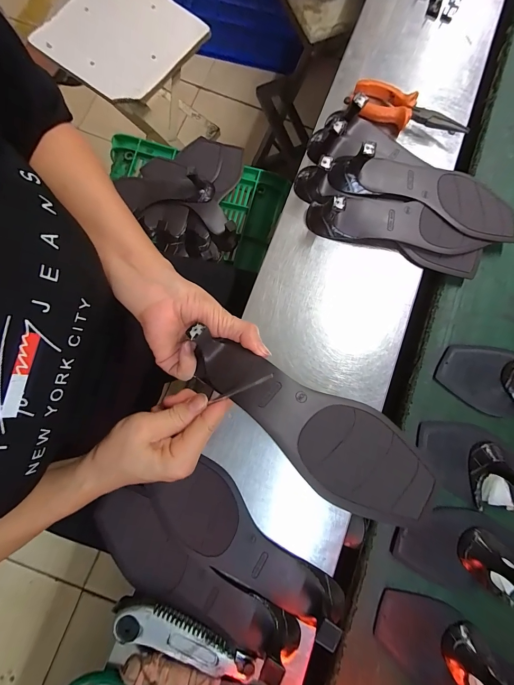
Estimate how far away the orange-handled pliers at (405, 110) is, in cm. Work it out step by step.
Edges: (351, 95), (468, 129)
Actual size across the line of sight ≈ 16.7 cm
Apparent size = √((468 − 351)² + (129 − 95)²) = 122 px
Focal length ≈ 300 px
Distance = focal length × actual size ÷ apparent size = 300 × 16.7 ÷ 122 = 41.1 cm
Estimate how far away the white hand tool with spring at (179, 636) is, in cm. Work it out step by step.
Edges: (114, 619), (254, 662)
Actual size across the line of sight ≈ 15.0 cm
Apparent size = √((254 − 114)² + (662 − 619)²) = 146 px
Distance = focal length × actual size ÷ apparent size = 300 × 15.0 ÷ 146 = 30.8 cm
